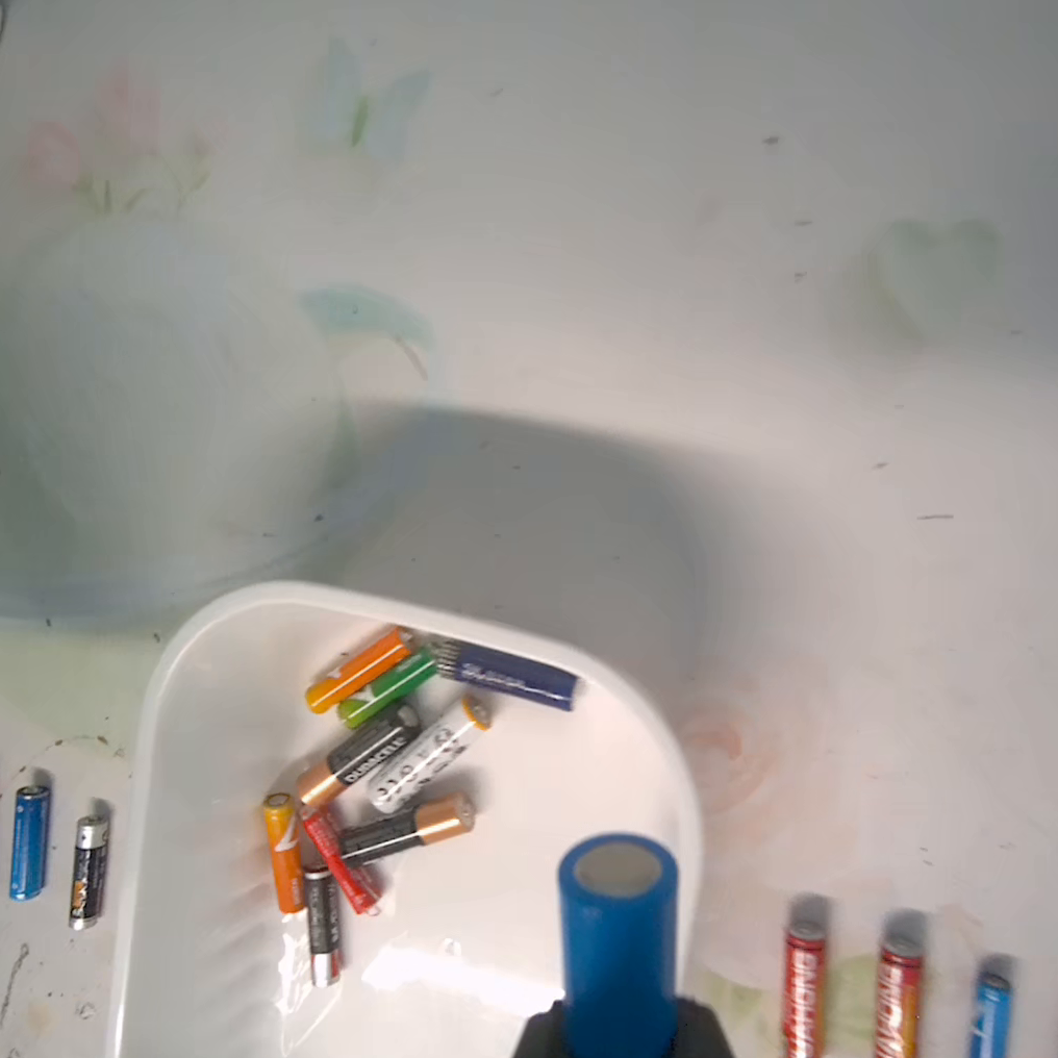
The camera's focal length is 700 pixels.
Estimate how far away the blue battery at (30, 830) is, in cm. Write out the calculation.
Real size ≈ 4.7 cm
Edges: (26, 899), (33, 785)
Size in the image = sqrt((33 - 26)^2 + (899 - 785)^2) = 114 px
Distance from the camera = focal length * real size / size in the image = 700 * 4.7 / 114 = 28.9 cm
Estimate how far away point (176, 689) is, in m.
0.215
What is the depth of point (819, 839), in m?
0.234
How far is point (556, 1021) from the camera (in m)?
0.087
